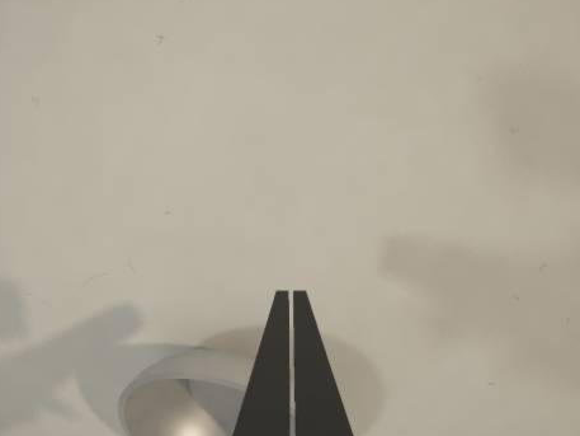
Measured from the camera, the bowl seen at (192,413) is 0.147 m away.
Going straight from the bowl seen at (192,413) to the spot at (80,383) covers 0.088 m.
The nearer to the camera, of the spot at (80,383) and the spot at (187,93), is the spot at (187,93).
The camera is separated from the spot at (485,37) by 0.099 m.
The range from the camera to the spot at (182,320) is 0.141 m.
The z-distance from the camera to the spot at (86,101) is 0.119 m.
